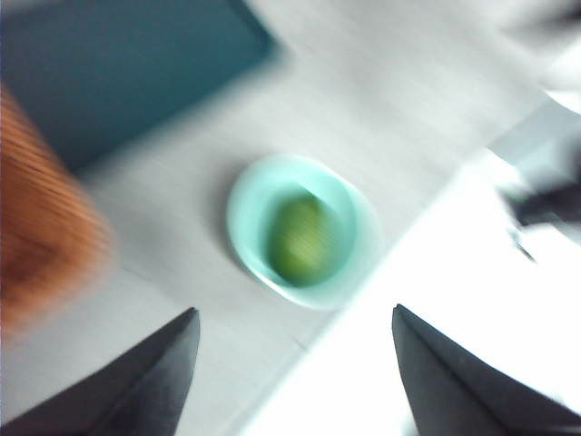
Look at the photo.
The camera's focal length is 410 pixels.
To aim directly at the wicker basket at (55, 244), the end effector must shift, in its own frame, down.
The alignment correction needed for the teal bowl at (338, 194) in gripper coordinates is 3.7 centimeters right and 4.2 centimeters down.
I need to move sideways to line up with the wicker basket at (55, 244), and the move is 17.1 centimeters left.
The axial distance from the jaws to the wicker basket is 16.2 centimeters.
